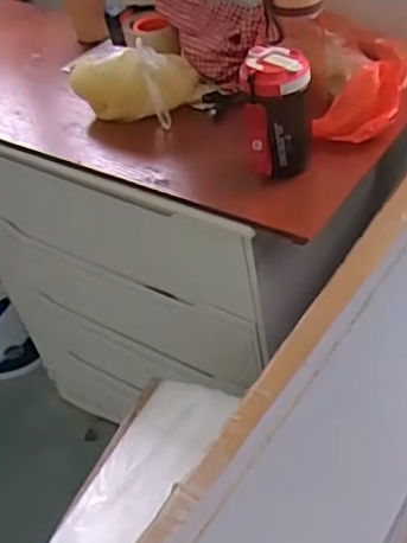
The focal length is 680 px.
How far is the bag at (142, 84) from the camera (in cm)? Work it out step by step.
Edges: (68, 82), (199, 82)
Real span ≈ 19.6 cm
Apparent span = 199 - 68 = 131 px
Distance = focal length · real span / apparent span = 680 · 19.6 / 131 = 101.7 cm
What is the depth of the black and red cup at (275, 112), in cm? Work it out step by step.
Edges: (274, 45), (277, 179)
Real span ≈ 16.9 cm
Apparent span = √((277 - 274)² + (179 - 45)²) = 134 px
Distance = focal length · real span / apparent span = 680 · 16.9 / 134 = 85.8 cm
